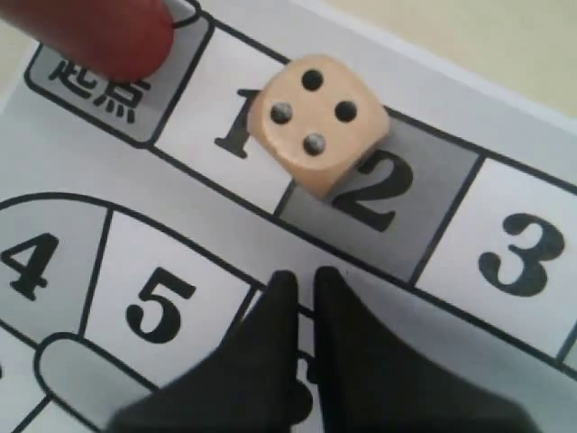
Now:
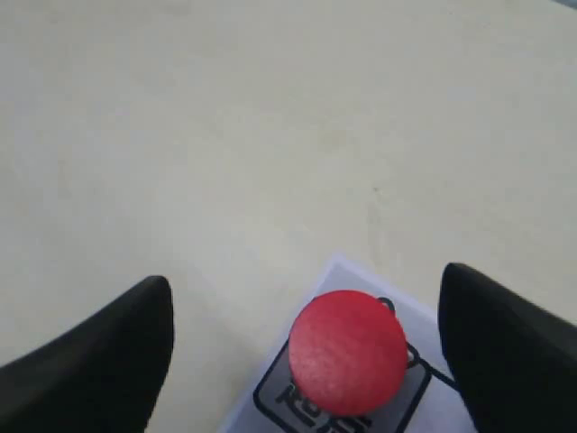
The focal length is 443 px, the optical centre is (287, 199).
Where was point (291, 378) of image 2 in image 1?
[62, 54]
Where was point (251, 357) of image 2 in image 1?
[19, 37]
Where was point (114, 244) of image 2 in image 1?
out of view
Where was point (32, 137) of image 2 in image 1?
out of view
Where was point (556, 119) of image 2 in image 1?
out of view
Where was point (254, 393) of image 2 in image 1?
[25, 74]
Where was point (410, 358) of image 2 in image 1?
on the gripper
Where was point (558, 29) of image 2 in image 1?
out of view
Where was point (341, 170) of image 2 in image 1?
out of view
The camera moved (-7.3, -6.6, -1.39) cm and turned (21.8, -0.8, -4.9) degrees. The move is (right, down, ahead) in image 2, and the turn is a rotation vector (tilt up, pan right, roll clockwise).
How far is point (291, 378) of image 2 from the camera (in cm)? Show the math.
Same point in image 1: (62, 54)
Lens distortion: small
Corrected for the turn = (62, 54) rotated by (-21.8, 0.8, 4.9) degrees = (87, 211)
Parallax in x = 87 − 291 = -204 px
Pixels from centre = 87 − 287 = -200 px
Depth = (focal length × move right − pixels from centre × move ahead) ÷ parallax = (443 × (-7.3) − (-200) × (-1.39)) ÷ (-204) = (-3233.9 − 278) ÷ (-204) = -3511.9 ÷ (-204) = 17.2 cm
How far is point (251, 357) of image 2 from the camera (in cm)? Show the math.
Same point in image 1: (19, 37)
Lens distortion: small
Corrected for the turn = (19, 37) rotated by (-21.8, 0.8, 4.9) degrees = (52, 193)
Parallax in x = 52 − 251 = -199 px
Pixels from centre = 52 − 287 = -235 px
Depth = (focal length × move right − pixels from centre × move ahead) ÷ parallax = (443 × (-7.3) − (-235) × (-1.39)) ÷ (-199) = (-3233.9 − 326.65) ÷ (-199) = -3560.55 ÷ (-199) = 17.9 cm
